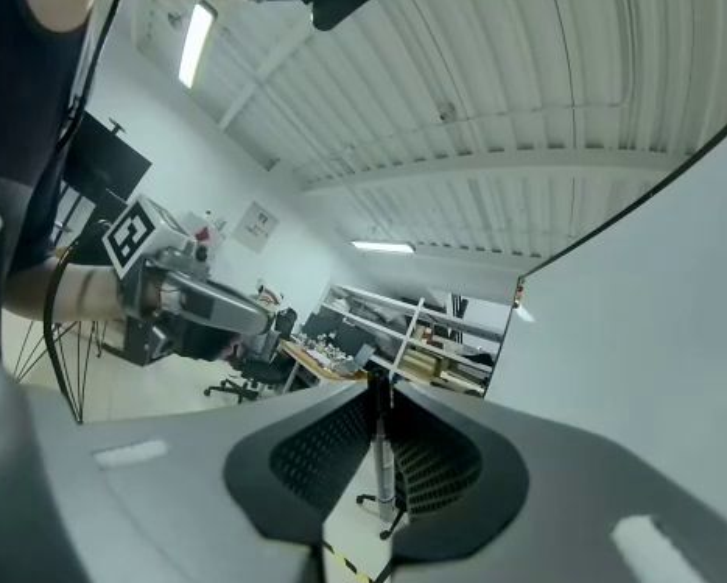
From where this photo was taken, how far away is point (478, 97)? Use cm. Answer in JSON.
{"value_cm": 113.2}
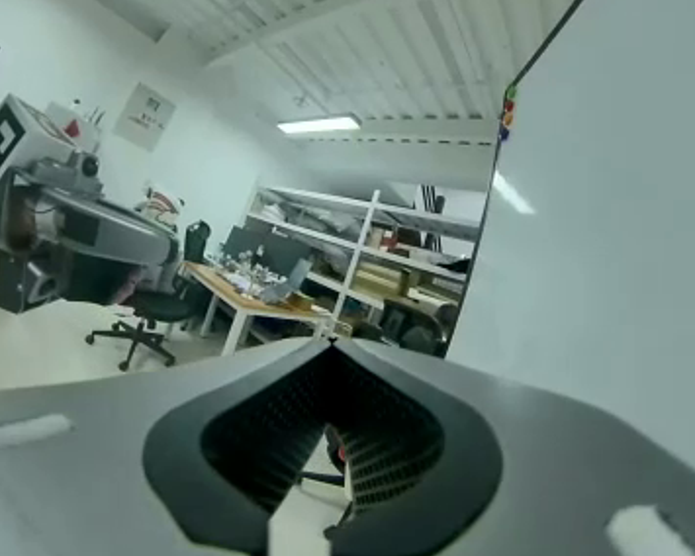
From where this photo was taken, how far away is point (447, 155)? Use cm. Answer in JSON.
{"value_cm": 292.5}
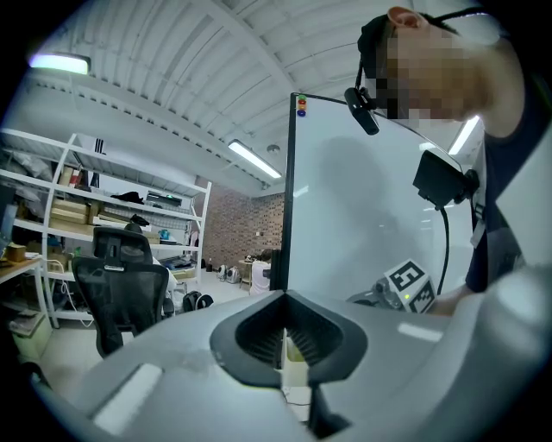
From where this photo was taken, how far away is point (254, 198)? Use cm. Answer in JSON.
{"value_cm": 353.6}
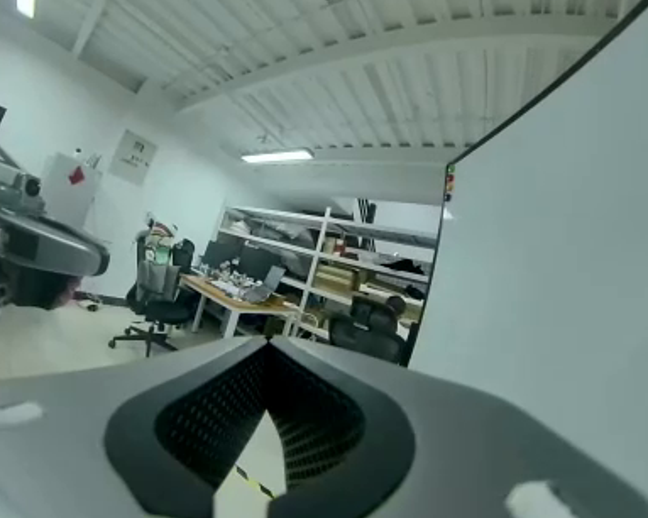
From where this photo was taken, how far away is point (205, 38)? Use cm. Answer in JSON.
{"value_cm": 151.9}
